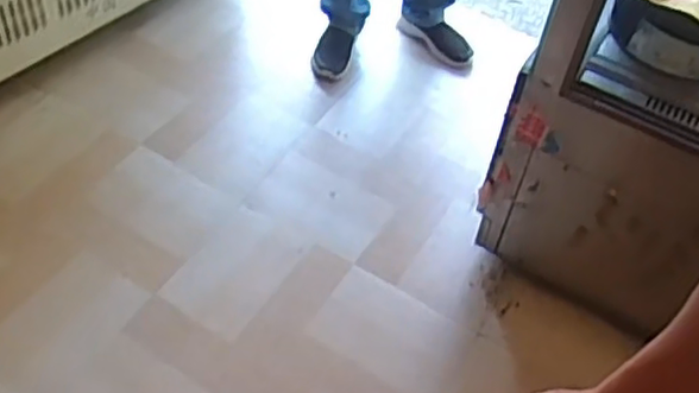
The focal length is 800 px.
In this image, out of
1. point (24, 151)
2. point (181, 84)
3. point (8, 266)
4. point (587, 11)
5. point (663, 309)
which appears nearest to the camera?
point (587, 11)

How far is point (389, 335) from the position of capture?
67.93 inches

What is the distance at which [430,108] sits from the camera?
2.146 metres

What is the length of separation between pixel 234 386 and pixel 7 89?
41.58 inches

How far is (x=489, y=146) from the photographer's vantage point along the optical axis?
2.059m

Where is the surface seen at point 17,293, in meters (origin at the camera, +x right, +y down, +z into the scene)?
(-0.707, 0.206, 1.713)

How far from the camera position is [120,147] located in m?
1.973

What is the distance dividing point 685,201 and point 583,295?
1.012ft

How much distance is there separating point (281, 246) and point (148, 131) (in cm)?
50.6

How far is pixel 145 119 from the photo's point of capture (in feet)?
6.769

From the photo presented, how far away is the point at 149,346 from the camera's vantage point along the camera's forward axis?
159.5 cm

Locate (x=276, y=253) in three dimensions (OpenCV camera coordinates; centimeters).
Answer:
(-16.4, 12.6, 179.9)

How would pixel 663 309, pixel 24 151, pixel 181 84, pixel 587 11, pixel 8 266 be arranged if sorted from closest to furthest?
pixel 587 11 < pixel 663 309 < pixel 8 266 < pixel 24 151 < pixel 181 84

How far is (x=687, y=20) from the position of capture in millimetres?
1437

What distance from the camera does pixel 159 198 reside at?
1.882 m

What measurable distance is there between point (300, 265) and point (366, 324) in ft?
0.645

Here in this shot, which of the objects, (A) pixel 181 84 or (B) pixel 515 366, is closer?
(B) pixel 515 366

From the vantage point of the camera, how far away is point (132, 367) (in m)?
1.555

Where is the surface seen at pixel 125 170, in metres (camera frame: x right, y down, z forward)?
(-0.541, -0.064, 1.924)

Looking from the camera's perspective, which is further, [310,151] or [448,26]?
[448,26]

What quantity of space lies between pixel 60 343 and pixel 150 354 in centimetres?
22.0

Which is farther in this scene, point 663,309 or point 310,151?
point 310,151

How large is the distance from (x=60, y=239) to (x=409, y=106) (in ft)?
3.103
